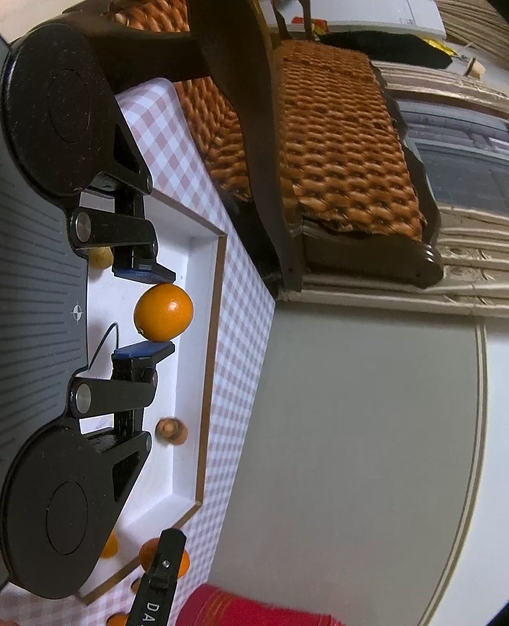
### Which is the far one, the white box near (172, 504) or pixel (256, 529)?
pixel (256, 529)

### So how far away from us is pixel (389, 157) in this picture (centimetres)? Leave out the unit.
63.2

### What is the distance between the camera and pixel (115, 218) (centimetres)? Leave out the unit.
7.5

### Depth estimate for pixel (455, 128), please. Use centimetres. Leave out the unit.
113.7

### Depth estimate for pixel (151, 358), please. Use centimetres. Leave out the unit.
11.2

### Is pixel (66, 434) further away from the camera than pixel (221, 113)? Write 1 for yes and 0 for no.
0

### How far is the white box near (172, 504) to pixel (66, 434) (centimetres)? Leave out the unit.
31.9

